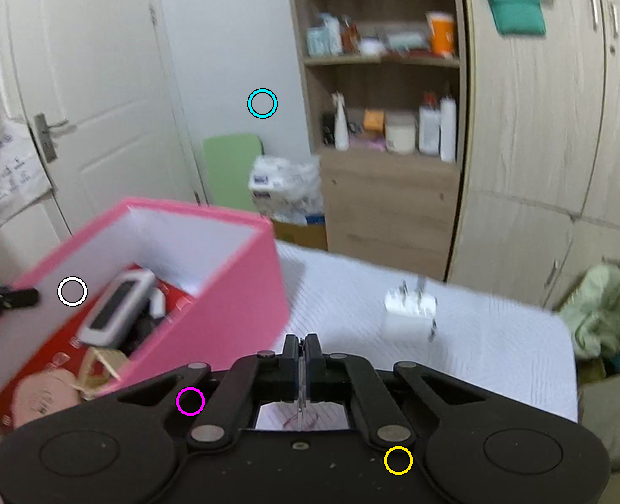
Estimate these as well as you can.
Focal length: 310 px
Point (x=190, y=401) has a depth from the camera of 0.070 m.
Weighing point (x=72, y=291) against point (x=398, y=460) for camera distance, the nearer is point (x=398, y=460).
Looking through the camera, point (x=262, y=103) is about 1.285 m away.
